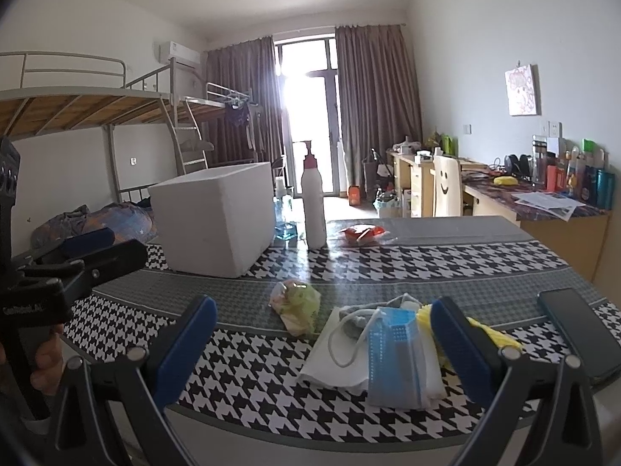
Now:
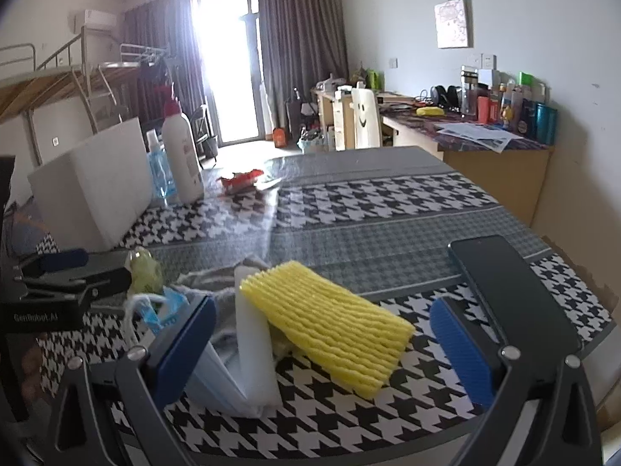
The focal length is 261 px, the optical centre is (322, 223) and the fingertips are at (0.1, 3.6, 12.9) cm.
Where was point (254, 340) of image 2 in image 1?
[430, 351]
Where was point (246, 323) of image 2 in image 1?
[425, 340]
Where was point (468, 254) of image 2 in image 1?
[550, 301]
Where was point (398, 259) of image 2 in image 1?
[503, 305]
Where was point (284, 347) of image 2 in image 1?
[443, 359]
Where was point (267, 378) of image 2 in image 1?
[438, 377]
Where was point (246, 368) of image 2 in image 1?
[428, 369]
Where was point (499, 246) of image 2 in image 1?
[571, 295]
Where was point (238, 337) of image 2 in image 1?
[423, 348]
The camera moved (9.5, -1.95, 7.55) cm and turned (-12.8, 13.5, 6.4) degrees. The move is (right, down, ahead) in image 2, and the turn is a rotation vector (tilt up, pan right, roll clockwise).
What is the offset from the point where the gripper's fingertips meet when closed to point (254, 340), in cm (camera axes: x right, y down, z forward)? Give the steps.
Match in image 1: (430, 351)
Lens distortion: too large to triangulate
Depth by eye ≈ 15.3 cm
Right of the camera ≈ -4.4 cm
Down from the camera ≈ 7.5 cm
From the fingertips = (right, down, depth) − fingertips = (-4.4, 7.5, 15.3) − (0.1, 3.6, 12.9) = (-4.5, 3.9, 2.4) cm
Between the fingers? no
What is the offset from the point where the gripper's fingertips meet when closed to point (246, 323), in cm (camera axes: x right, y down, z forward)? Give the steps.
Match in image 1: (425, 340)
Lens distortion: too large to triangulate
Depth by eye ≈ 15.9 cm
Right of the camera ≈ -5.0 cm
Down from the camera ≈ 6.6 cm
From the fingertips = (right, down, depth) − fingertips = (-5.0, 6.6, 15.9) − (0.1, 3.6, 12.9) = (-5.1, 3.0, 3.0) cm
Between the fingers? no
